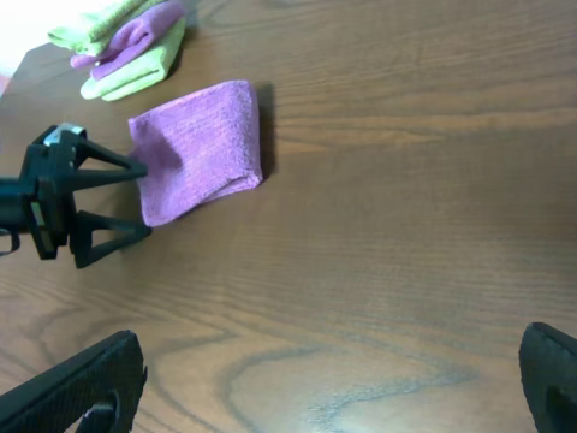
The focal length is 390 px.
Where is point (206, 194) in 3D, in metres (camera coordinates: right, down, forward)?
(-0.081, -0.022, 0.396)

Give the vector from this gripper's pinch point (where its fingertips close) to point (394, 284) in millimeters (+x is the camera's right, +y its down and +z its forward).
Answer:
(72, 16, 191)

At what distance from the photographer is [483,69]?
0.313m

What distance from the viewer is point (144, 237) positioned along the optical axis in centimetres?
45.6

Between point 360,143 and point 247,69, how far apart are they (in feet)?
0.678

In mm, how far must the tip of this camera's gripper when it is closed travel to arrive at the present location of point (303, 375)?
221

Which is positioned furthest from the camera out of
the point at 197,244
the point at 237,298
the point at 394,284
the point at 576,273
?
the point at 197,244

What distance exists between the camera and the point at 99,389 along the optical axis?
8.4cm

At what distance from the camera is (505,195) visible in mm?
267

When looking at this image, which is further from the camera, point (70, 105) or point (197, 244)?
point (70, 105)

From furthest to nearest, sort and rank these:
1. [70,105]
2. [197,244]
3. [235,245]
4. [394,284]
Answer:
[70,105] > [197,244] > [235,245] > [394,284]

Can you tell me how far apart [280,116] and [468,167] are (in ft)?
0.677

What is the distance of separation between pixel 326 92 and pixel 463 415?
308mm

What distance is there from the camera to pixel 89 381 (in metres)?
0.081

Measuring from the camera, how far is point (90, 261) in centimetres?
42.4

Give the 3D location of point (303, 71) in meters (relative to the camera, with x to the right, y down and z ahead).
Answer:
(0.017, -0.159, 0.427)

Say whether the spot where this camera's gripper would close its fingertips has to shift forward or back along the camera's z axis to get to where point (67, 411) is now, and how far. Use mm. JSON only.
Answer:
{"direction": "back", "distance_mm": 19}

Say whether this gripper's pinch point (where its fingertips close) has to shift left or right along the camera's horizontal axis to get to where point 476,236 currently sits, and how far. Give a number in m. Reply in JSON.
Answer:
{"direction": "right", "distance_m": 0.126}

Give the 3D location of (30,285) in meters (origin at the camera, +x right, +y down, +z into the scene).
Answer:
(-0.338, 0.091, 0.541)

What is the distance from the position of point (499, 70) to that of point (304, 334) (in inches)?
10.53

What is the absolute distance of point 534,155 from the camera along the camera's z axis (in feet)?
0.872

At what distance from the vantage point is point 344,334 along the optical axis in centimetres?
29.2

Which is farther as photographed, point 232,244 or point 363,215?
point 232,244

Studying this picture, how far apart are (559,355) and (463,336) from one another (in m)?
0.194

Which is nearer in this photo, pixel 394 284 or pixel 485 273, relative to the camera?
pixel 485 273

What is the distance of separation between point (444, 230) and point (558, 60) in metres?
0.160

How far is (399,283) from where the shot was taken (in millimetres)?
284
